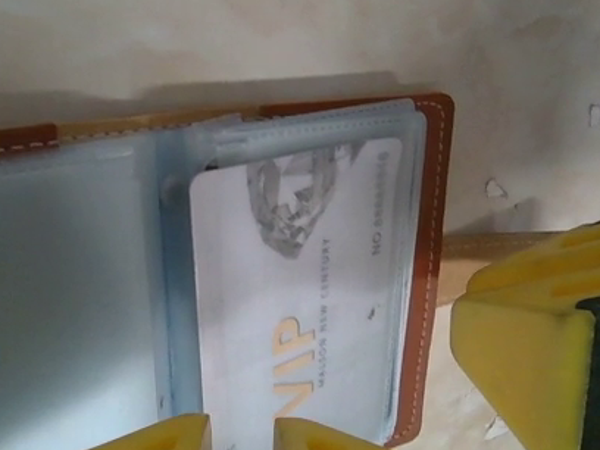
What's the distance between point (440, 249) and point (172, 268), in centimetres? Roughly is fine.
=> Approximately 9 cm.
Is there a whitish credit card in view? Yes or no?
=> Yes
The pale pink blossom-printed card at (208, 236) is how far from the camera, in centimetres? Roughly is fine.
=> I can't answer that: there isn't a pale pink blossom-printed card in the photo.
Distance to point (463, 386) exceeds distance to point (143, 25) by how much, in centimetres? Roughly is fine.
=> Roughly 10 cm farther from the camera.
